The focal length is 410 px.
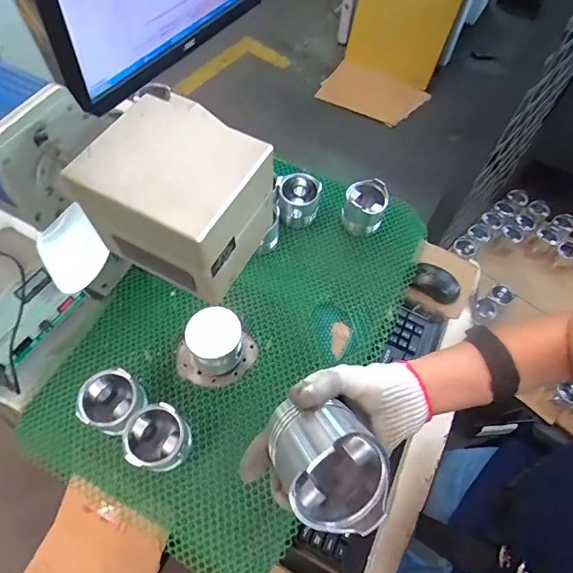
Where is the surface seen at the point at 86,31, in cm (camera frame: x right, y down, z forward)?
(-23.6, -30.1, 48.7)

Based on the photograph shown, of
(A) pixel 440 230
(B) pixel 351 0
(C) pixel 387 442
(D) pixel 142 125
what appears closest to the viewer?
(D) pixel 142 125

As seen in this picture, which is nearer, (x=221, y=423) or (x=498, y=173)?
(x=221, y=423)

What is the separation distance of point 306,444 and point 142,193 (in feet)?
0.695

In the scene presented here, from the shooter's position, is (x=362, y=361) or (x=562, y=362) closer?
(x=562, y=362)

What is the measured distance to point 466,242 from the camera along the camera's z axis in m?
1.508

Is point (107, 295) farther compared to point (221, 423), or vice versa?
point (107, 295)

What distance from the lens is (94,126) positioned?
319 mm

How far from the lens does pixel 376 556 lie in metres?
0.622

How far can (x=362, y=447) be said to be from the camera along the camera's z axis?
0.964 ft

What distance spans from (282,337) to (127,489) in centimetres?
30.7

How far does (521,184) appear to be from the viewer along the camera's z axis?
1.647 meters

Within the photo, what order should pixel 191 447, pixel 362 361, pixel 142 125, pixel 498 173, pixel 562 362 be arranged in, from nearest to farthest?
pixel 142 125, pixel 562 362, pixel 191 447, pixel 362 361, pixel 498 173

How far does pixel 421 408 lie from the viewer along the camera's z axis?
14.43 inches

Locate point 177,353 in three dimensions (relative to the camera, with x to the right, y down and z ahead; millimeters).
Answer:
(-171, 105, 648)

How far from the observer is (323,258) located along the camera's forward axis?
0.762 metres

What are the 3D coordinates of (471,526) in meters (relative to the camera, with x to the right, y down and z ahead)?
(0.198, 0.257, 0.440)

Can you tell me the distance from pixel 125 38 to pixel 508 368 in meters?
0.608

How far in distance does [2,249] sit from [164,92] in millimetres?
425

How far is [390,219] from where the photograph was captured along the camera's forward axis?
80.9 centimetres

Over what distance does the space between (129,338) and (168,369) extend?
88 mm

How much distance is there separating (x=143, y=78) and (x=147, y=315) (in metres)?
0.373

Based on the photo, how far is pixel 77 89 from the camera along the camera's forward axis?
0.522 metres
